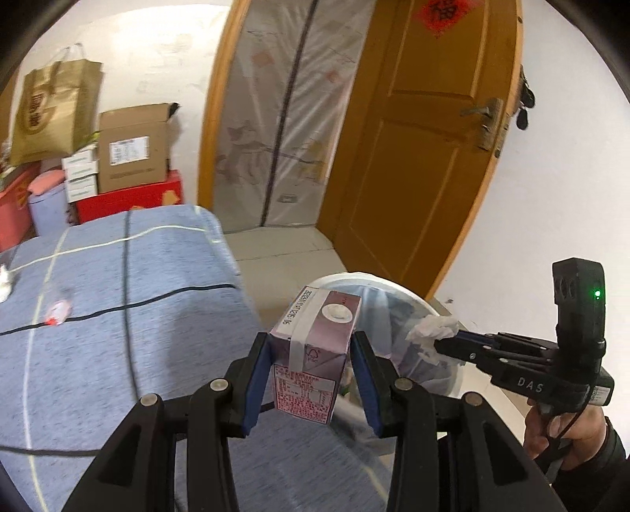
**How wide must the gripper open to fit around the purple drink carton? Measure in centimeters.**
~3.6cm.

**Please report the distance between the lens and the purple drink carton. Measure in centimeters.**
~10.6cm.

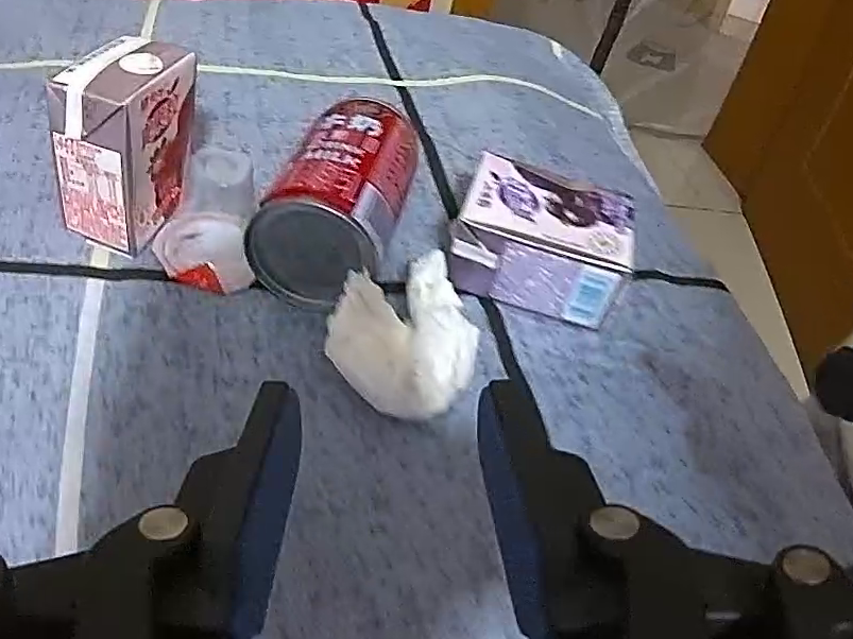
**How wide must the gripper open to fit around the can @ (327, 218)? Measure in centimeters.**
~4.6cm.

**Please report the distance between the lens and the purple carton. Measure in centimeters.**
~24.8cm.

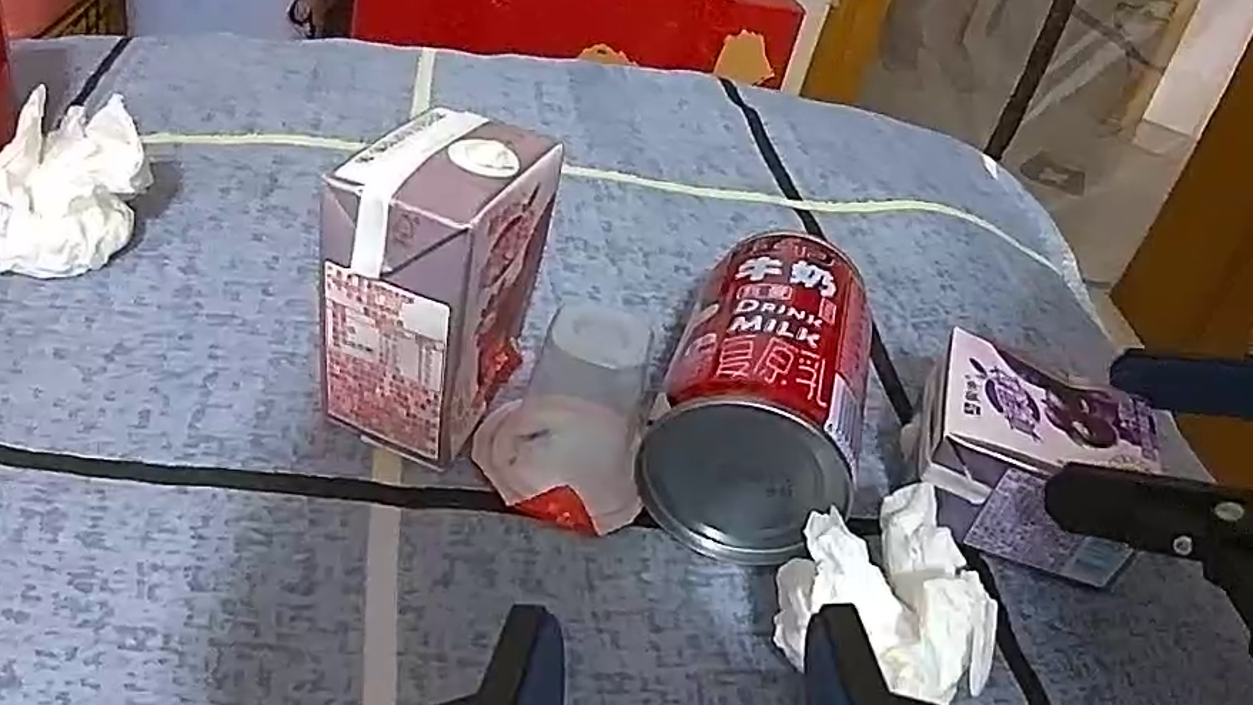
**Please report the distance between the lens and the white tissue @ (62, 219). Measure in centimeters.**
~21.3cm.

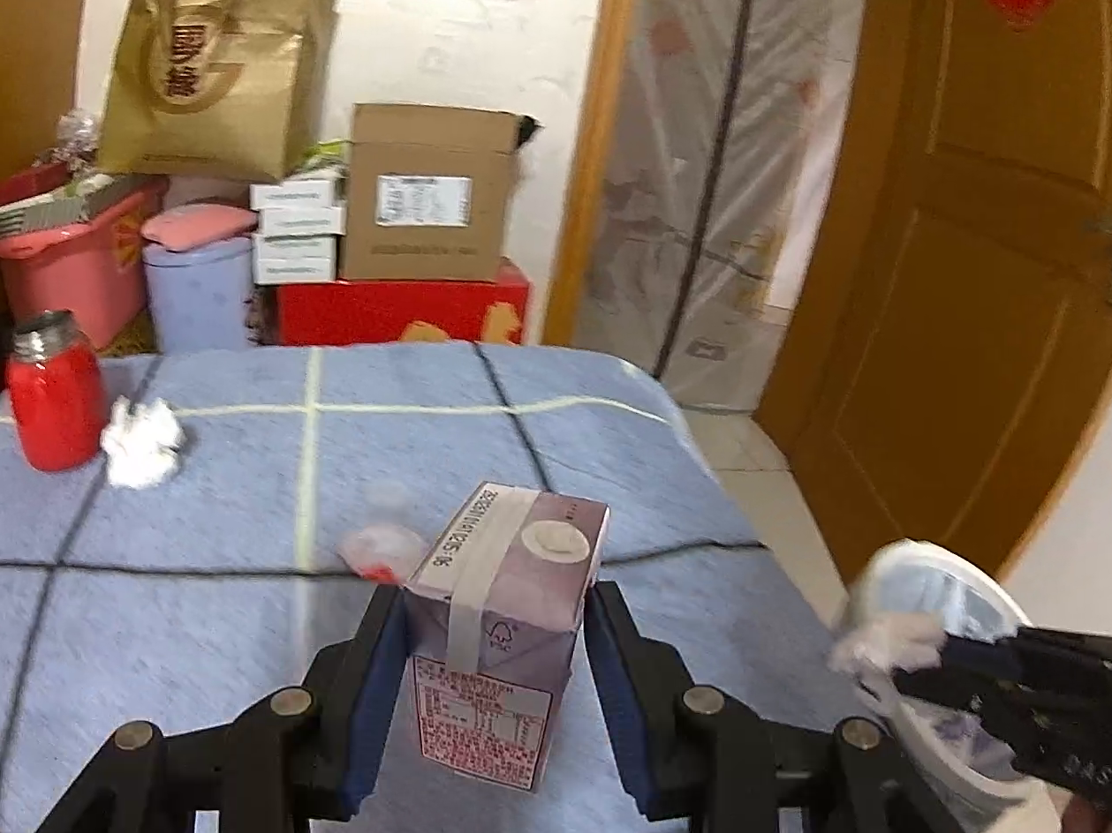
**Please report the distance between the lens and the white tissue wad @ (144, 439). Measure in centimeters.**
~29.8cm.

